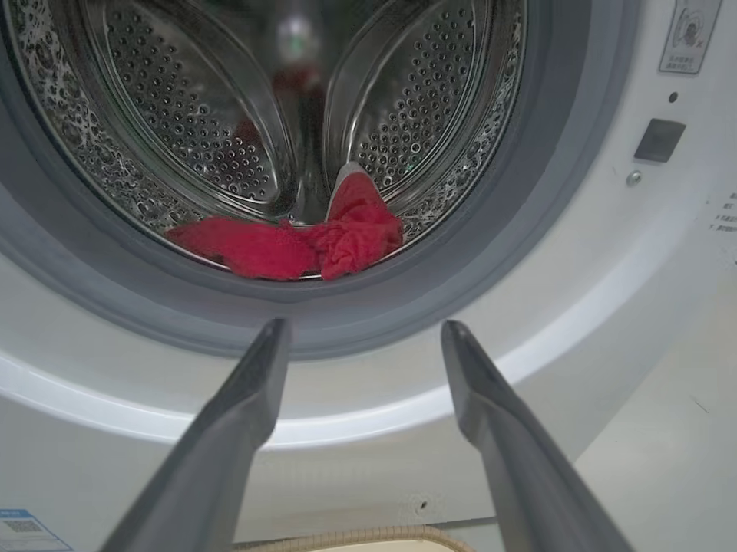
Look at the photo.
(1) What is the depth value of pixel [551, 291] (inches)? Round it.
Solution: 9 inches.
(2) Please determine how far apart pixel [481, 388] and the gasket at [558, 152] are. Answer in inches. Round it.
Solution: 6 inches.
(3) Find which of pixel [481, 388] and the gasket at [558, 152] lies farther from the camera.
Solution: The gasket at [558, 152].
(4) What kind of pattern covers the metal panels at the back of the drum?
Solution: They are dotted with many small round holes.
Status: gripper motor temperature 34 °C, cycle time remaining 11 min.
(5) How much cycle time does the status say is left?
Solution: The status says 11 min of cycle time remain.
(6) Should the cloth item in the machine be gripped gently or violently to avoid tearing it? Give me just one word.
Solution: Gently
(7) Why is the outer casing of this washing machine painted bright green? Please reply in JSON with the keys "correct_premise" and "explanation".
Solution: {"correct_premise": false, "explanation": "The casing is not bright green; it is white."}
